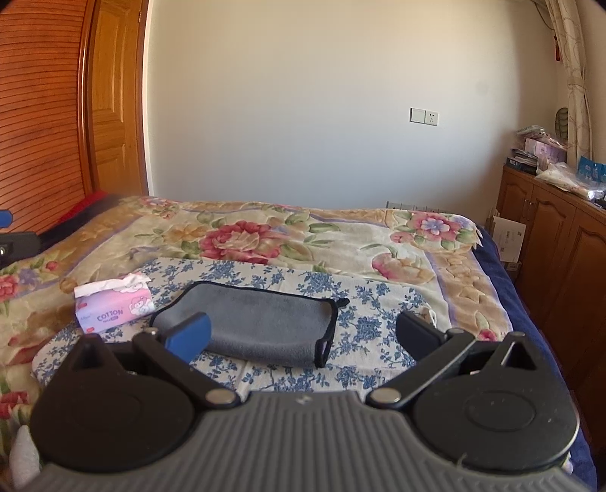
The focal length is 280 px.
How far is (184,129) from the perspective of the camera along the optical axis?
1677 mm

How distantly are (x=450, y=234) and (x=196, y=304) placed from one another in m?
0.776

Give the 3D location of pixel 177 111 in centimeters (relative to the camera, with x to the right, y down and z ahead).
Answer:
(-87.4, -93.6, 162.4)

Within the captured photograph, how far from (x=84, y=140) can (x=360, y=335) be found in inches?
45.14

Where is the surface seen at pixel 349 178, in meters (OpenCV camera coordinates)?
(0.266, -0.419, 1.637)

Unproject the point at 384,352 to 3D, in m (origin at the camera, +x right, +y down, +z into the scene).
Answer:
(0.124, 0.162, 0.401)

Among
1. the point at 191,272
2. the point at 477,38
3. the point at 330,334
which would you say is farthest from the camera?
the point at 477,38

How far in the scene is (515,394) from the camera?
4.5 cm

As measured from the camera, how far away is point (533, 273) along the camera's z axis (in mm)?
1041

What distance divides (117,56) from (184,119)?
718 millimetres

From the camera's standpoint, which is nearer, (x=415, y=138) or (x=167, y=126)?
(x=415, y=138)

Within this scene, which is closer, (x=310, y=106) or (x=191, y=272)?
(x=191, y=272)

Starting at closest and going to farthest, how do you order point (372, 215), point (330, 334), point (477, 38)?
point (330, 334), point (372, 215), point (477, 38)

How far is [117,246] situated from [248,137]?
1.177 metres

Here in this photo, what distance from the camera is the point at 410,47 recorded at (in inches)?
47.93

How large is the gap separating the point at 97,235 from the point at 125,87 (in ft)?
4.464

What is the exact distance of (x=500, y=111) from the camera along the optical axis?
1240mm

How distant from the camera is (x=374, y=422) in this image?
4.7 cm

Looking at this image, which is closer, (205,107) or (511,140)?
(511,140)

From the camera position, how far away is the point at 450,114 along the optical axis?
1341mm

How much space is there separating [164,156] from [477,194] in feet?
7.042

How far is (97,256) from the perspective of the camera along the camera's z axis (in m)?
0.639

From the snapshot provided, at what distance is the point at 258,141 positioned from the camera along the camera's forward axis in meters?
1.641
